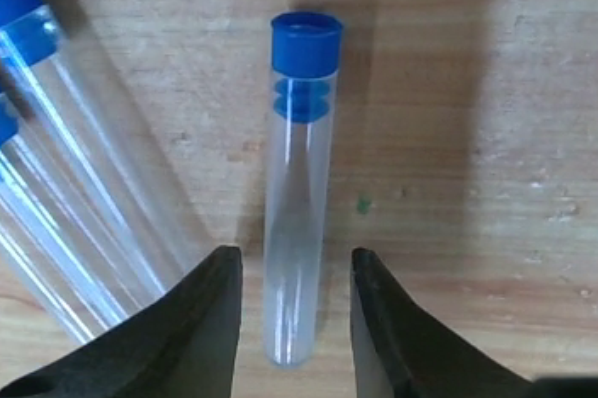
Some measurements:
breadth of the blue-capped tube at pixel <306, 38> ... 1.3 cm
